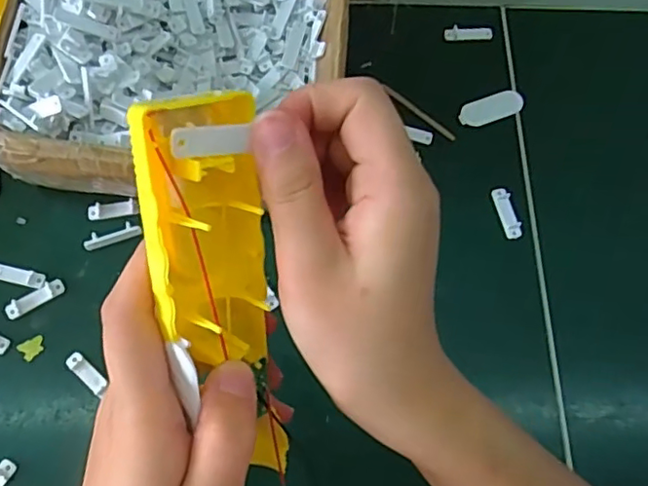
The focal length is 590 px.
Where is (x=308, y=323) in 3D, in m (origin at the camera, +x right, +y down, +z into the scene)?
(-0.005, 0.027, 0.194)

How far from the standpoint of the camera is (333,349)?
195 mm

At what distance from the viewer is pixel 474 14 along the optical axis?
0.474 meters

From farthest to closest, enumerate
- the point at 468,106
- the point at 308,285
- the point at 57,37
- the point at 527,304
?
the point at 468,106
the point at 527,304
the point at 57,37
the point at 308,285

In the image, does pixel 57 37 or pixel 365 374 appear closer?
pixel 365 374

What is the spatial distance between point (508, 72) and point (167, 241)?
35.3 centimetres

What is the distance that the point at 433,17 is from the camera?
1.547ft

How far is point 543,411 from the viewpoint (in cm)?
36.8

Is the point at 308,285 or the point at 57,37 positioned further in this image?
the point at 57,37

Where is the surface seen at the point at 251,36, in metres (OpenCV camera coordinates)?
(-0.050, -0.142, 0.405)

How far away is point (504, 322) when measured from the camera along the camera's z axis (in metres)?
0.390

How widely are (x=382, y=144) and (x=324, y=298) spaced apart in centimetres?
5.2

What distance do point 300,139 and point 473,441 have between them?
0.409 feet

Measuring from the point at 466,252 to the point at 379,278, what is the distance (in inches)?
9.34

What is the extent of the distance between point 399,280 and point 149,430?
93 mm

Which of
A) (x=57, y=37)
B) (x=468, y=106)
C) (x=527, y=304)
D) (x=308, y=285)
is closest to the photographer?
(x=308, y=285)

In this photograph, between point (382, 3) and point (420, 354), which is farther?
point (382, 3)

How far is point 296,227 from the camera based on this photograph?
18.8 centimetres

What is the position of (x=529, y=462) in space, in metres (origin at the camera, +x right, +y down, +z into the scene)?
(0.080, 0.085, 0.233)

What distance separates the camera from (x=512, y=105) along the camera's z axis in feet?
1.456

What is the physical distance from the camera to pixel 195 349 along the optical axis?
0.707 feet

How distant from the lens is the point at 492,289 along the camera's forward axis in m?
0.399
